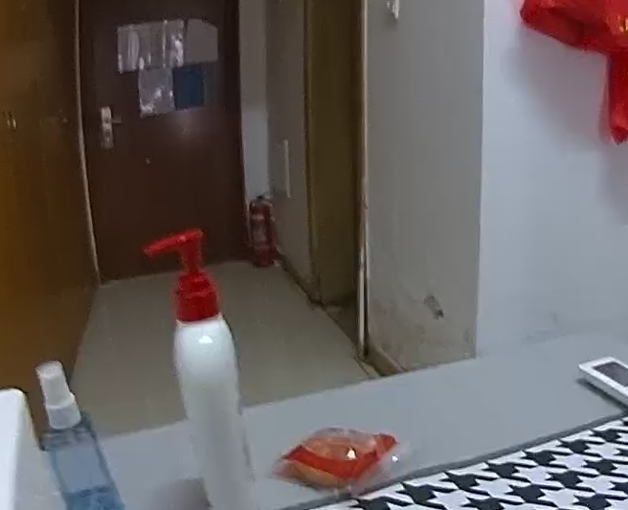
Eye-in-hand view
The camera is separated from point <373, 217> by 84 inches.
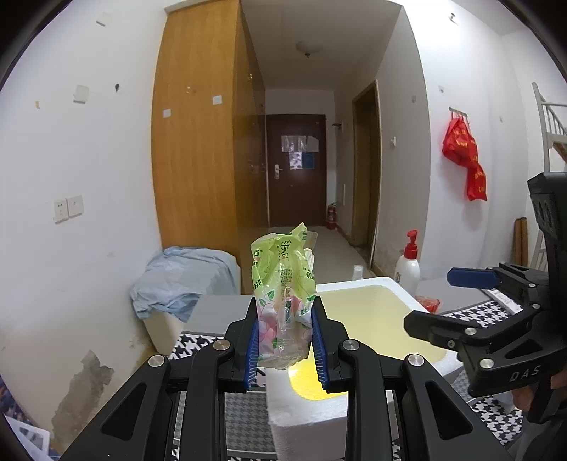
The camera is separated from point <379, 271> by 81 inches.
